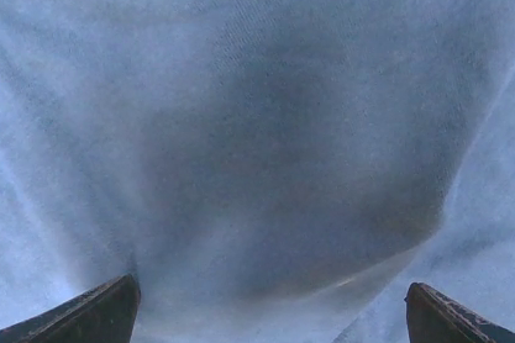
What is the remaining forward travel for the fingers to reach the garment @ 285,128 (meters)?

0.033 meters

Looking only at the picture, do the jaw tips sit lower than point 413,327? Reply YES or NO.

NO

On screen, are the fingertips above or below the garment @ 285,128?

below

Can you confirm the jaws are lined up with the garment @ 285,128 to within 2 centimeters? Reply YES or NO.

NO

